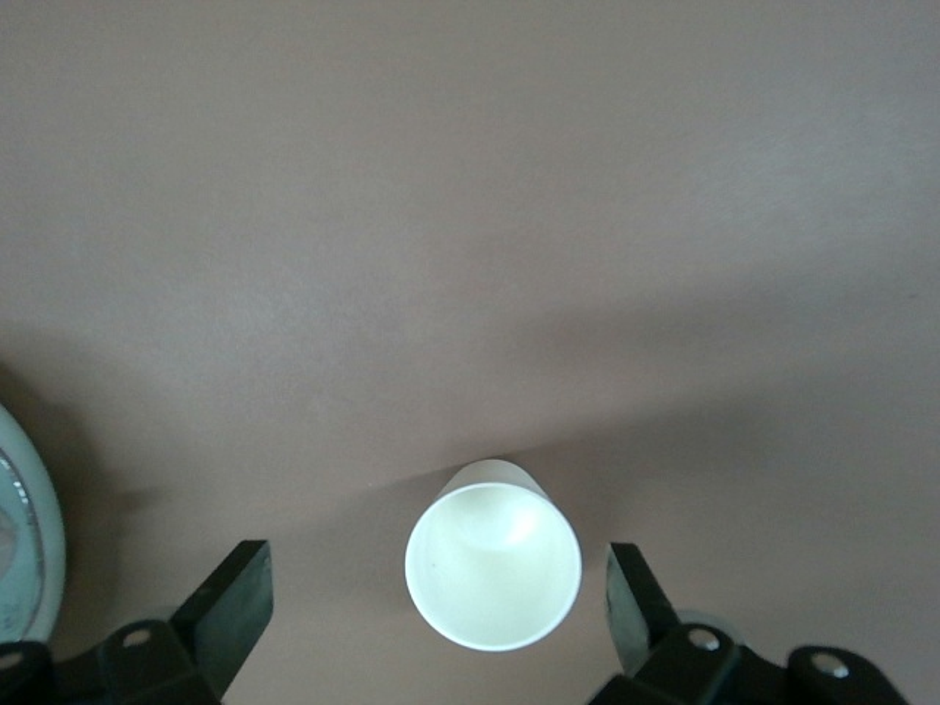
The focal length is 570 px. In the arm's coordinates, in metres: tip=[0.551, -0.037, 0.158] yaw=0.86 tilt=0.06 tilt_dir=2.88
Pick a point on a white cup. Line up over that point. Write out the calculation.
White cup: pixel (491, 554)
Going straight down, the gripper lands at: (461, 473)
Gap right in the image ≈ 0.015 m
Gap up in the image ≈ -0.056 m
Image right, in the arm's axes = (cos(yaw), sin(yaw)) = (cos(0.86), sin(0.86)) = (0.652, 0.758)
Image up, in the arm's axes = (-sin(yaw), cos(yaw)) = (-0.758, 0.652)
Move = gap right * image right + gap up * image up = 0.015 * (0.652, 0.758) + (-0.056) * (-0.758, 0.652) = (0.052, -0.025) m
New position = tip + move = (0.551, -0.037) + (0.052, -0.025) = (0.603, -0.062) m
Distance to move = sqrt(0.052^2 + (-0.025)^2) = 0.058 m
Lined up before the move (within 0.02 m)? 0.058 >= 0.02, so no
